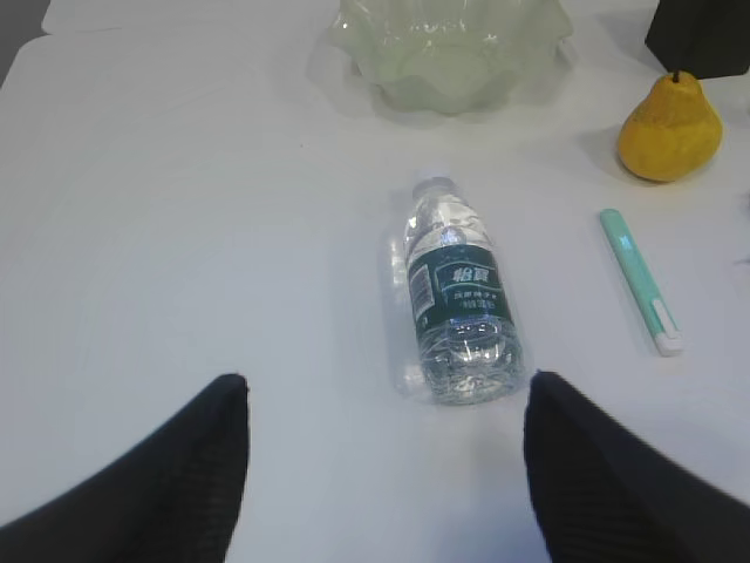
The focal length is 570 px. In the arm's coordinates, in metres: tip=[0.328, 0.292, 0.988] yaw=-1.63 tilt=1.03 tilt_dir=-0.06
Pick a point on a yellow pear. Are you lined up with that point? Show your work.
Yellow pear: at (670, 135)
Where the gripper would land if lowered vertically: below the picture
Gap right in the picture: about 0.214 m
Gap up in the picture: about 0.291 m
Picture right, in the arm's axes = (cos(yaw), sin(yaw)) = (cos(-1.63), sin(-1.63)) = (-0.059, -0.998)
Picture up, in the arm's axes = (-sin(yaw), cos(yaw)) = (0.998, -0.059)
Move = gap right * picture right + gap up * picture up = 0.214 * (-0.059, -0.998) + 0.291 * (0.998, -0.059) = (0.278, -0.231) m
New position = tip + move = (0.328, 0.292) + (0.278, -0.231) = (0.606, 0.061) m
Length of the move = sqrt(0.278^2 + (-0.231)^2) = 0.361 m
Lined up (within 0.02 m)? 0.361 >= 0.02, so no
